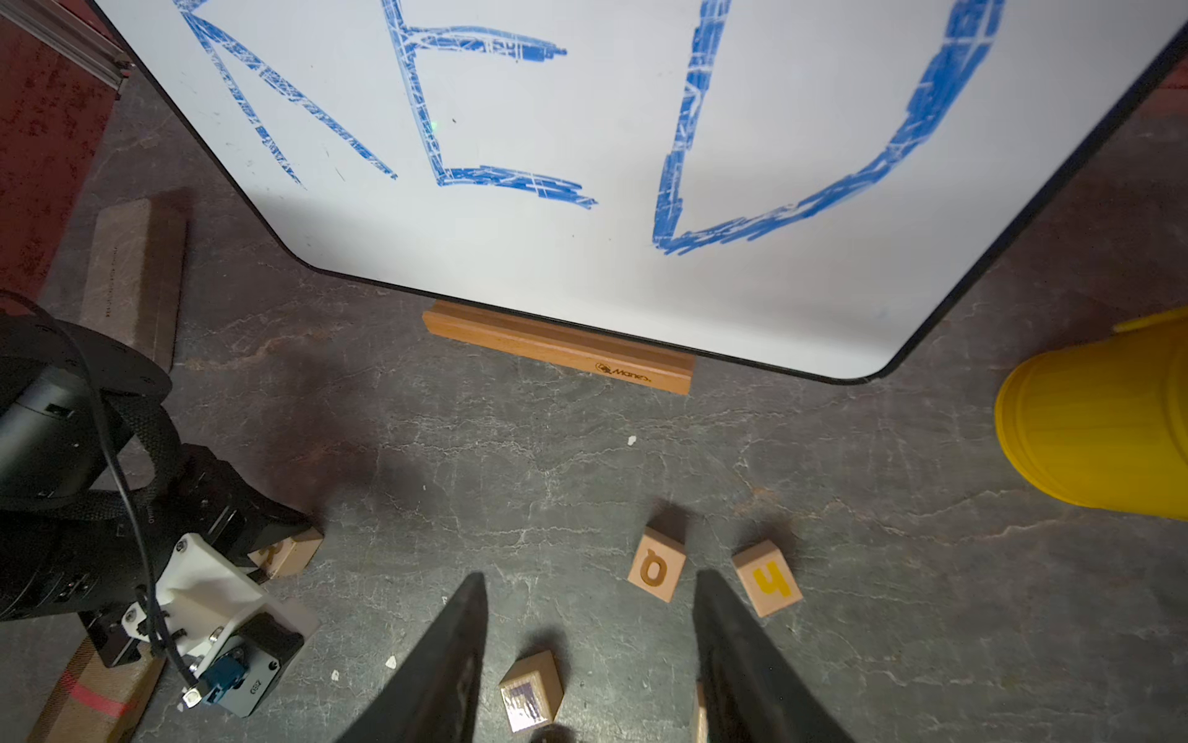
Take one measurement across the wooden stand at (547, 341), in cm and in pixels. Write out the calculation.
Physical span ≈ 18.9 cm
Opposite edges: (424, 313), (691, 375)
Apparent span = √((691 − 424)² + (375 − 313)²) = 274 px
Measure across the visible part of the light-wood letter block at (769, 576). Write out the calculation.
Physical span ≈ 2.9 cm
Opposite edges: (745, 588), (788, 567)
Apparent span = √((788 − 745)² + (588 − 567)²) = 48 px
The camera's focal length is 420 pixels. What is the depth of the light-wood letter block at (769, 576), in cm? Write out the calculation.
Depth = focal length × physical span / apparent span = 420 × 2.9 / 48 = 25.4 cm
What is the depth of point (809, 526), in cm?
28.4
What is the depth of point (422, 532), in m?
0.331
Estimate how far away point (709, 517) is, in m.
0.296
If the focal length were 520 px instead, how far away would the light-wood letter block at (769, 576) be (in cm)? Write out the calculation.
Depth = focal length × physical span / apparent span = 520 × 2.9 / 48 = 31.4 cm
